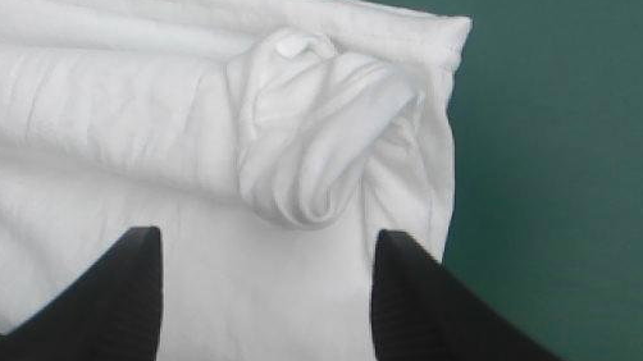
Input: Find the left/right offset of the rolled sleeve at [320, 144] relative to the tips of the gripper. [mm] Roughly is fine.
Output: 15mm to the right
Input: Given the gripper's current pointing direction, how far ahead of the fingertips is the rolled sleeve at [320, 144]? [mm] Roughly is fine.
Output: ~54mm
